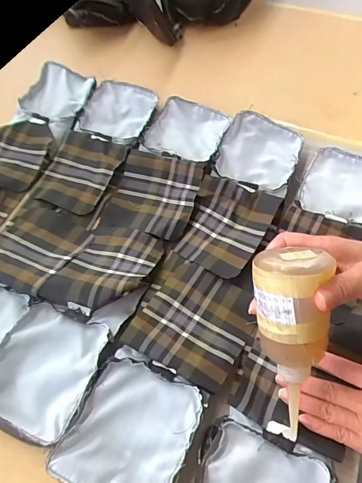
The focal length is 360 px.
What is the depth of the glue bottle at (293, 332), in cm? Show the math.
Edges: (293, 247), (293, 442)
Actual size ≈ 16.9 cm
Size in pixels = 442 − 247 = 195 px
Distance = focal length × actual size / size in pixels = 360 × 16.9 / 195 = 31.2 cm
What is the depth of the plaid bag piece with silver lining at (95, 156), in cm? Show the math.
Edges: (133, 85), (59, 207)
Actual size ≈ 22.6 cm
Size in pixels = √((133 − 59)² + (207 − 85)²) = 143 px
Distance = focal length × actual size / size in pixels = 360 × 22.6 / 143 = 56.9 cm
